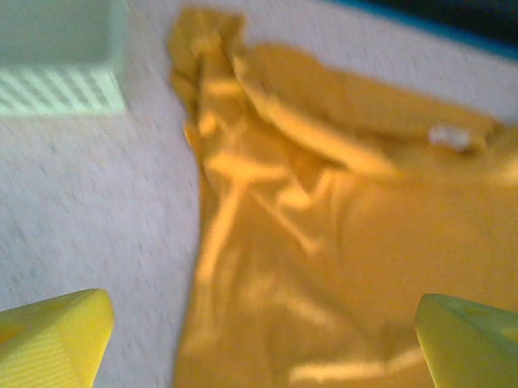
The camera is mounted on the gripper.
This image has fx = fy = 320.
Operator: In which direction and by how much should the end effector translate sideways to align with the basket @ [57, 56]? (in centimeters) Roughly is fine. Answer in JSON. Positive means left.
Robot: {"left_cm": 20}
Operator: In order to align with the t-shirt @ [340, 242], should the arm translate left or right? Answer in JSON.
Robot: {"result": "right"}
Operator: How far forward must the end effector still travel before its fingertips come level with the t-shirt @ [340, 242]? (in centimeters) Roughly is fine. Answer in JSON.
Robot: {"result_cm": 19}
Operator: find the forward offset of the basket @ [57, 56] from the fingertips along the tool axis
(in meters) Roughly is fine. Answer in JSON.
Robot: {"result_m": 0.25}
